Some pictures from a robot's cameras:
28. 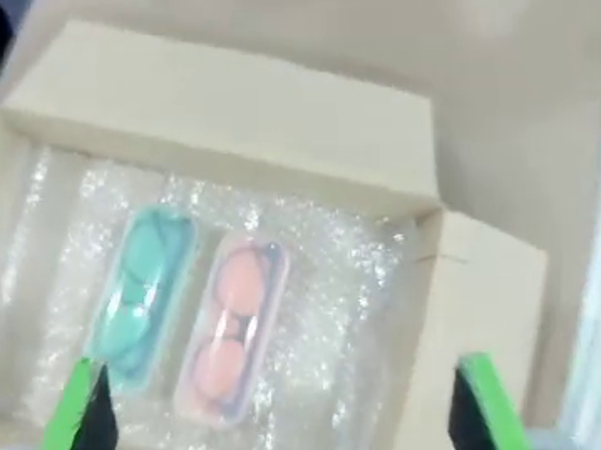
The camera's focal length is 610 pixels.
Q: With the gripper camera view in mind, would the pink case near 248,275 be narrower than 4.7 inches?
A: Yes.
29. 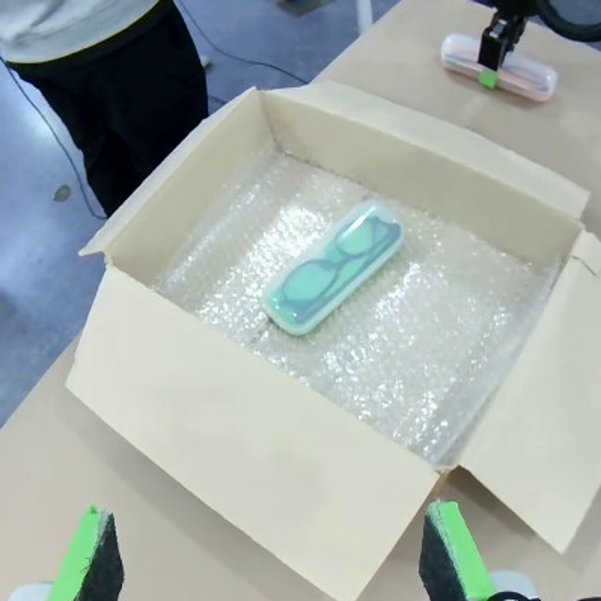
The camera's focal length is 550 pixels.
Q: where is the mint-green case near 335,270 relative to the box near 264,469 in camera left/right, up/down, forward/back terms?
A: 2.8 inches right; 6.8 inches up; 4.0 inches forward.
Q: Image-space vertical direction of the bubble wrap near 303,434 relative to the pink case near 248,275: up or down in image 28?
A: Down.
